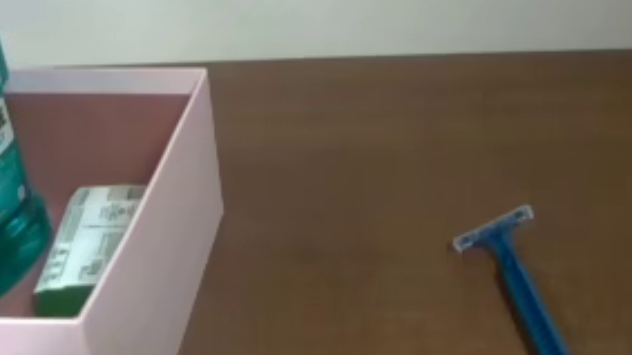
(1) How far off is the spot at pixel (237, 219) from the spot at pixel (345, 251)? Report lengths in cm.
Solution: 6.9
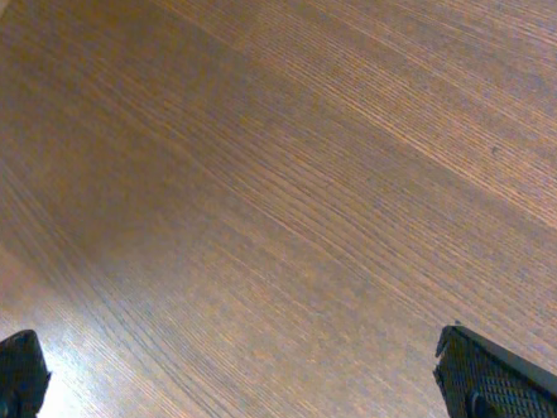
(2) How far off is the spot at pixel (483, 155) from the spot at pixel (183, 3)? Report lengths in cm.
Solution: 29.5
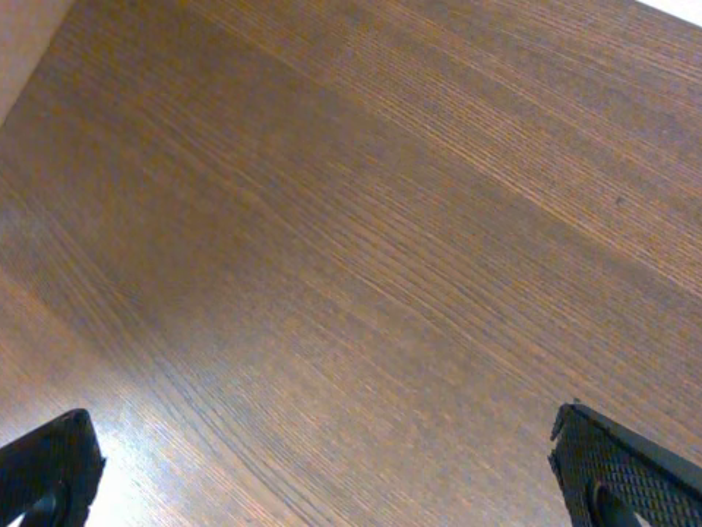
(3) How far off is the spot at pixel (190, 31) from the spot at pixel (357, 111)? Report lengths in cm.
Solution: 17.0
